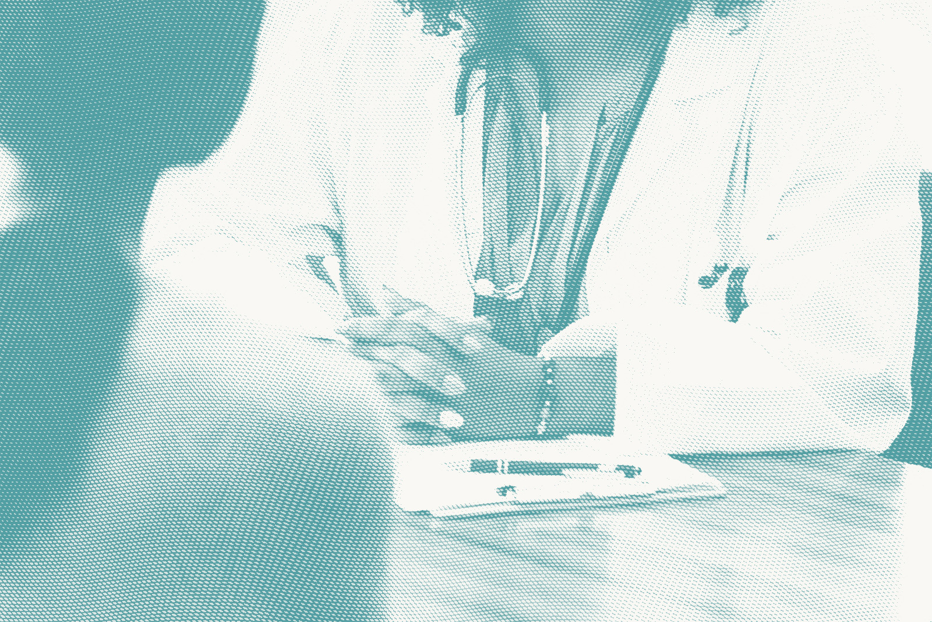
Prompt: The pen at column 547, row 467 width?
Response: 1.1 cm

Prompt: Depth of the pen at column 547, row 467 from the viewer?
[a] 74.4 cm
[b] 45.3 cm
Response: a

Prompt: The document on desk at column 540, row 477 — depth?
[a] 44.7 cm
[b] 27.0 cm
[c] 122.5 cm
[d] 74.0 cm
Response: d

